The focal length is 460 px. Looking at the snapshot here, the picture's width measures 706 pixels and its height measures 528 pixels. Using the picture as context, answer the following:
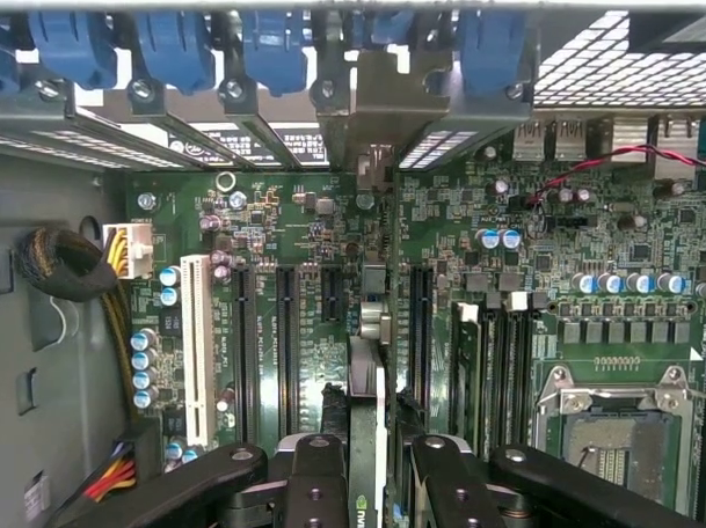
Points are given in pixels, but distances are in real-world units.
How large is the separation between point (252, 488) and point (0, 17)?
0.106 meters

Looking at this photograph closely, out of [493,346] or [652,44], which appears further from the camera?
[493,346]

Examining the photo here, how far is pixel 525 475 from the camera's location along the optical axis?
9.3 cm

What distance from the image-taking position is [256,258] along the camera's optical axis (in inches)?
8.29

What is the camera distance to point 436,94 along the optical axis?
0.326 feet

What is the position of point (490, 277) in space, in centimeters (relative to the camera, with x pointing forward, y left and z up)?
(21.2, -6.4, -0.6)

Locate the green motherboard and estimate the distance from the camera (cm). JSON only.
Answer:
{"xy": [291, 229], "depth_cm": 21.0}

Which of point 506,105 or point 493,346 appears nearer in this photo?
point 506,105

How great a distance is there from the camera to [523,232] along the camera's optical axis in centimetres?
21.1

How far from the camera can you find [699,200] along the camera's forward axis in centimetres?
21.2

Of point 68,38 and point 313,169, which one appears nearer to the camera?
point 68,38

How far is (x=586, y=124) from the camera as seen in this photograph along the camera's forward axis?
0.619 feet

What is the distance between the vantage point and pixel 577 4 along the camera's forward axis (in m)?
0.059

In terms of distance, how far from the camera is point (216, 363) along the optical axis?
21.3cm

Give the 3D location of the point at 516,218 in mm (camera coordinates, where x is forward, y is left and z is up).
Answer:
(211, -75, 21)

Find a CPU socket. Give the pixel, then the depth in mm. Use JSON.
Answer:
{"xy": [610, 427], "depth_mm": 218}

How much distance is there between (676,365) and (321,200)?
0.186 meters

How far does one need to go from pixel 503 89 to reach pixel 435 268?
121 millimetres

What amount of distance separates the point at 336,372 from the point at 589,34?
164 mm

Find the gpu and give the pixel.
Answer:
(370,364)
